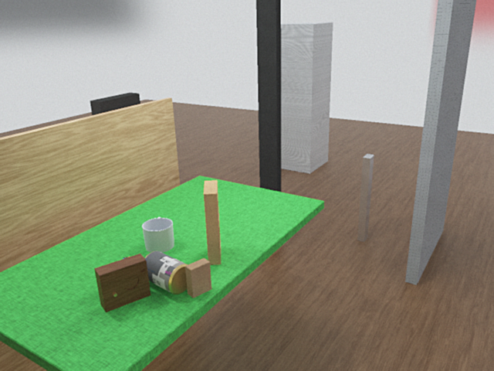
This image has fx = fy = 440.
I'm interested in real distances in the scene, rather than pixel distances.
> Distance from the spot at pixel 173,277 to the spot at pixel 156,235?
22.6 centimeters.
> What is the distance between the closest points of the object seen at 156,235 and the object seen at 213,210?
10.2 centimeters.
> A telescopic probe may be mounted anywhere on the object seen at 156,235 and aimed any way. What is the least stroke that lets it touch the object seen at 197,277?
21.1 centimeters.
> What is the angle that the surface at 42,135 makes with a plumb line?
0°.
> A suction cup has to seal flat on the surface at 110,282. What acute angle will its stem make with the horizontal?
0°.
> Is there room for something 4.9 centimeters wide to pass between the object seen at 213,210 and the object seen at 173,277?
Yes.
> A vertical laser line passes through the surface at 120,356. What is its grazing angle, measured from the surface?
90°.
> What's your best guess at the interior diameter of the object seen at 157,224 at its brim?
8.1 centimeters.
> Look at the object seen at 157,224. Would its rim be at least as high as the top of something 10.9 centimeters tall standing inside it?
No.
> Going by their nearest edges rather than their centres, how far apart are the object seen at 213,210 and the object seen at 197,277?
9.2 centimeters.
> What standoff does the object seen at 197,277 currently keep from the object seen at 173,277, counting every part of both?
1.0 centimeters.
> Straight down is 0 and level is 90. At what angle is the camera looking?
69°.
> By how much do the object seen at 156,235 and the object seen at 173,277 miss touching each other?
10.1 centimeters.
